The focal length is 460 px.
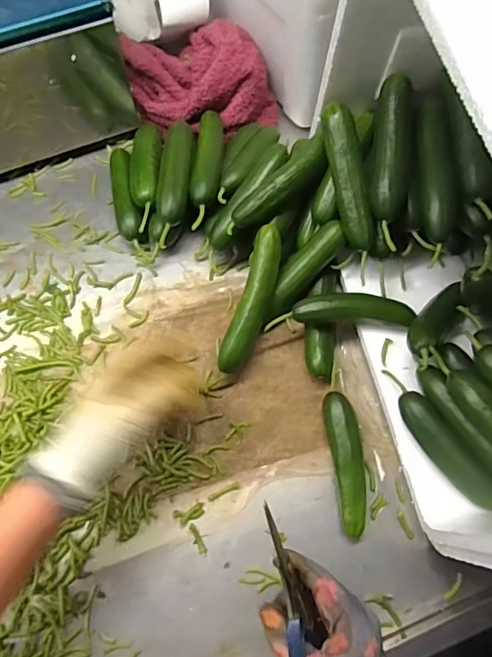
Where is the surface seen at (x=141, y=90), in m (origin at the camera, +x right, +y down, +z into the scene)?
(-0.122, -0.277, 0.542)

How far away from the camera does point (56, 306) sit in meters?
0.497

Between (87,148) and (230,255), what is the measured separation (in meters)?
0.228

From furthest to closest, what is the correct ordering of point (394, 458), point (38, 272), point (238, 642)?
point (38, 272)
point (394, 458)
point (238, 642)

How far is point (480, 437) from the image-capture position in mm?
392

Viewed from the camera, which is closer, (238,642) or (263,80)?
(238,642)

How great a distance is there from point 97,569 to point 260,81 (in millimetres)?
543

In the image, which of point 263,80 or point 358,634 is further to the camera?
point 263,80

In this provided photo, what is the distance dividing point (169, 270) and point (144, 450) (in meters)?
0.197

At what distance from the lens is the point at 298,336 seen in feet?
1.622

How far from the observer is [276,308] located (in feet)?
1.543

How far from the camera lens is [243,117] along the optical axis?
54.5cm

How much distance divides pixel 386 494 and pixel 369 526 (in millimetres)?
34

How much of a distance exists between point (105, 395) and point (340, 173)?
0.288 metres

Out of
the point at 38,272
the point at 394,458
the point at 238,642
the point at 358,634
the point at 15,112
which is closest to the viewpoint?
the point at 358,634

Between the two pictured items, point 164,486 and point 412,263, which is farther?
point 412,263

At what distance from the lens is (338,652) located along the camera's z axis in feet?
1.047

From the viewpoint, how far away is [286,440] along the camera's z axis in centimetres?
45.9

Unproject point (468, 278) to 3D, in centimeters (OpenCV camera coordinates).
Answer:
(18.2, -4.1, 38.0)

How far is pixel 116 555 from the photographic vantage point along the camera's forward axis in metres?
0.419

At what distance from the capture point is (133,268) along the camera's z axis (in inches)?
20.34

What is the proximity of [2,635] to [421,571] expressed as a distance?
370mm

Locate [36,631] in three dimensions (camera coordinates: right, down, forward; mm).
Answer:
(-179, 259, 397)
